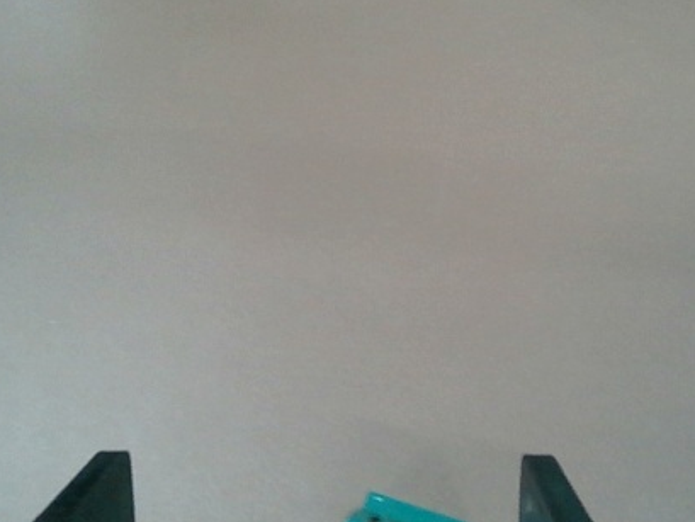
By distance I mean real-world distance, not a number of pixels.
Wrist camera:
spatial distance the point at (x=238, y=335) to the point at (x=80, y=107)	10.4 inches
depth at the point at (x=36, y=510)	12.7 inches
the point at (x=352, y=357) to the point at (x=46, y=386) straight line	6.7 inches
